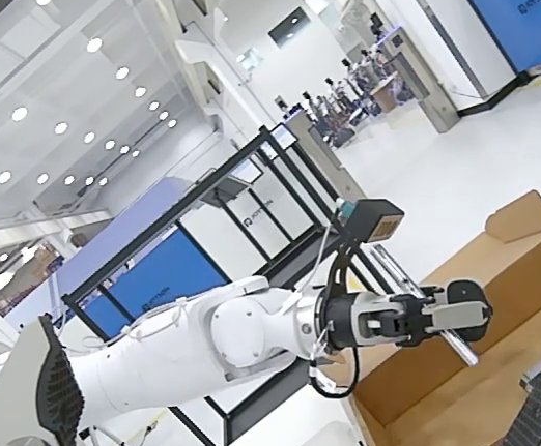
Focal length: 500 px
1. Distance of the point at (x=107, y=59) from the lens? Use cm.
Depth: 646.9 cm.
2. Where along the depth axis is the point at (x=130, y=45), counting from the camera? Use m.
Estimated at 6.466 m.
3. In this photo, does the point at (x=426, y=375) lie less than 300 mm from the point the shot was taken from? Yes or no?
no
